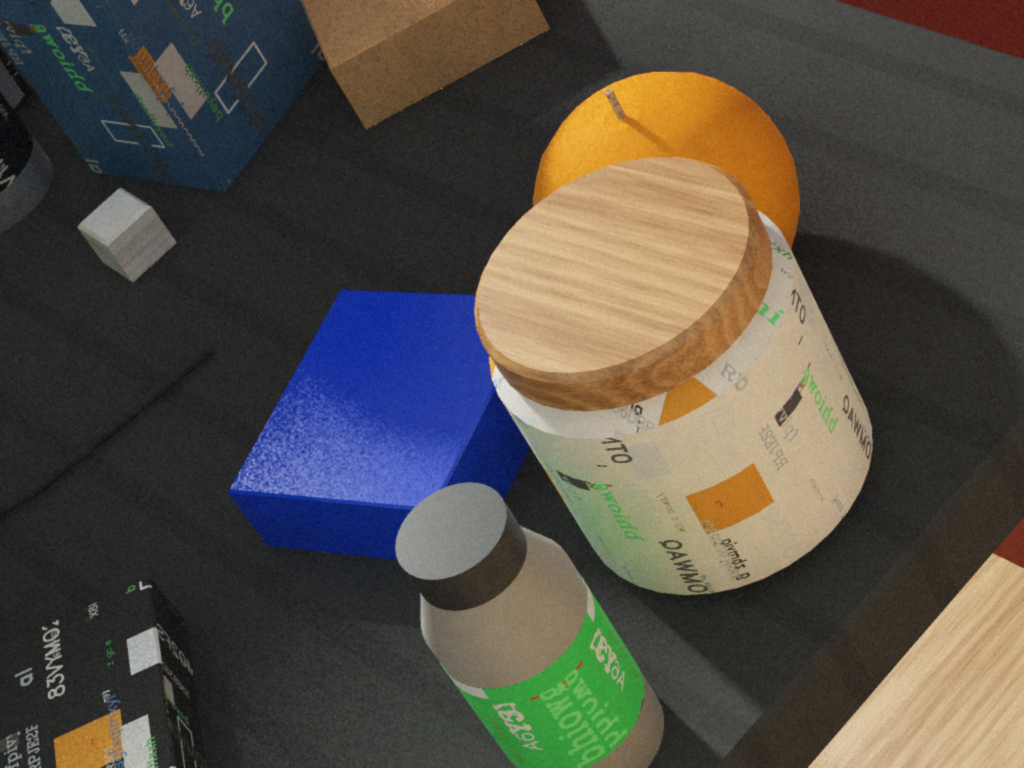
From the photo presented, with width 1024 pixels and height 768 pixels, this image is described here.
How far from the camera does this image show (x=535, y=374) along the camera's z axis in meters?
0.67

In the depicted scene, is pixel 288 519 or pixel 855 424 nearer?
pixel 855 424

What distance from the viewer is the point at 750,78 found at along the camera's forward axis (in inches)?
34.11

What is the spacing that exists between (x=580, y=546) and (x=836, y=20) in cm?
21.8

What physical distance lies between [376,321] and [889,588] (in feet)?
0.64

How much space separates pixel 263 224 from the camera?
921 mm

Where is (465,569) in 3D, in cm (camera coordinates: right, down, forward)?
(-1.1, 4.5, 63.8)

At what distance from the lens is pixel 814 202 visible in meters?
0.81

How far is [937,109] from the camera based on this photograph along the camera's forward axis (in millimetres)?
820

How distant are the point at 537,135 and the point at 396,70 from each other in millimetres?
62

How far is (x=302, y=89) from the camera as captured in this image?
0.96m

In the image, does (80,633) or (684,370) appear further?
(80,633)

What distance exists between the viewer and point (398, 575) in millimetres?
780

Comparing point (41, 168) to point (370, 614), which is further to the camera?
point (41, 168)

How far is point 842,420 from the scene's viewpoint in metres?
0.71

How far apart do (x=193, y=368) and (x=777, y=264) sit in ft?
0.86

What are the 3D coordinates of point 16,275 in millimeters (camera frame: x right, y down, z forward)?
(-181, -40, 961)
